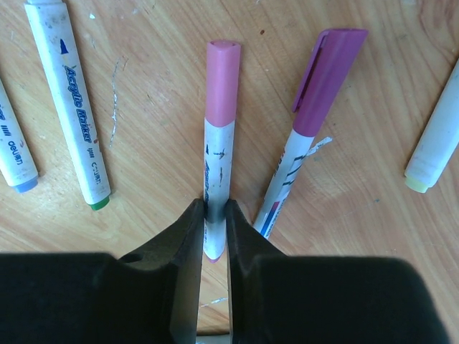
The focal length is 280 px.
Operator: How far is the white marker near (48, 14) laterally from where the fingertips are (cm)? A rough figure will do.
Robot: left: 5 centimeters
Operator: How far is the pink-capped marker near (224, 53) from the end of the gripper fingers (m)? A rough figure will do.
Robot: 0.08 meters
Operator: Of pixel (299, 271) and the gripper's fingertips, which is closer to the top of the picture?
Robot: the gripper's fingertips
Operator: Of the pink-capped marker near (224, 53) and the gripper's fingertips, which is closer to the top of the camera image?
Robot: the pink-capped marker near (224, 53)
